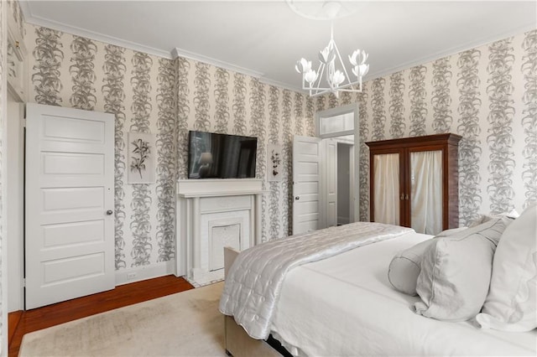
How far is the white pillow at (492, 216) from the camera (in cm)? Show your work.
Opposite edges: (469, 224), (519, 215)
Real size: about 36.0 cm
Size in pixels = sqrt((519 - 469)^2 + (224 - 215)^2) = 51 px
Focal length: about 270 px
Distance from the camera = focal length * real size / size in pixels = 270 * 36.0 / 51 = 190.6 cm
